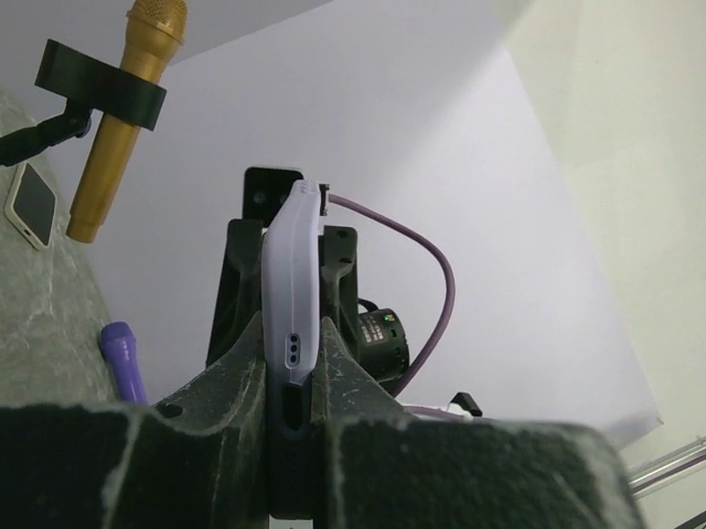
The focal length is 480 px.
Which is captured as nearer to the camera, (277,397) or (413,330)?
(277,397)

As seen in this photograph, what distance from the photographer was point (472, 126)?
3.058 ft

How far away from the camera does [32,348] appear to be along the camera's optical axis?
1.667 feet

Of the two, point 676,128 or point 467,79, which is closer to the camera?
point 467,79

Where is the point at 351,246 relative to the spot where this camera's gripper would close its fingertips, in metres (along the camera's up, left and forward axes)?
(0.029, -0.016, 0.141)

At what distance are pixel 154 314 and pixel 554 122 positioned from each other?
0.843 metres

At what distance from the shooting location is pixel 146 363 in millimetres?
800

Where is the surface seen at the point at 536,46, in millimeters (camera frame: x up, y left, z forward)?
(432, -363, 970)

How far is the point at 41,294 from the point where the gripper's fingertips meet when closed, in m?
0.569

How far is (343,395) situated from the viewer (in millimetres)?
84

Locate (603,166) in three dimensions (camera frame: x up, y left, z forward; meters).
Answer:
(0.195, -0.499, 0.983)

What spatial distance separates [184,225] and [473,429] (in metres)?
0.856

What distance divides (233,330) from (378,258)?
64.9cm

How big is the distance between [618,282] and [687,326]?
176 mm

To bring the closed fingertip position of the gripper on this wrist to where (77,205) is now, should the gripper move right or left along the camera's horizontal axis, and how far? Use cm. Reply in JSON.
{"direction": "left", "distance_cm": 23.2}

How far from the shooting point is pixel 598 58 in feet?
3.262

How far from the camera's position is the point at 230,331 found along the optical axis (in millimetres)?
245

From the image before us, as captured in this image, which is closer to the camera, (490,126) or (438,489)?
(438,489)

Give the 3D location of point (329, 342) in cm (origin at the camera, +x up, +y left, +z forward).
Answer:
(-1.9, 0.6, 11.4)

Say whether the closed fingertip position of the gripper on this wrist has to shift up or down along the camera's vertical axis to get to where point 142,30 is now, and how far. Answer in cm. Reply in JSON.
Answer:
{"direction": "up", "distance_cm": 21.5}

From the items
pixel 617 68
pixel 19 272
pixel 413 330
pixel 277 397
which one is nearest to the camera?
pixel 277 397

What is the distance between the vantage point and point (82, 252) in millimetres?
756

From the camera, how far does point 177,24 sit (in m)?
0.398

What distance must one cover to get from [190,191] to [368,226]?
32.8cm

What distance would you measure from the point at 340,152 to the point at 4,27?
53.9 centimetres

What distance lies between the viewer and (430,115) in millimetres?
919

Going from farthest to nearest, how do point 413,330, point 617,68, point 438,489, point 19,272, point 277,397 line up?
point 617,68, point 413,330, point 19,272, point 277,397, point 438,489
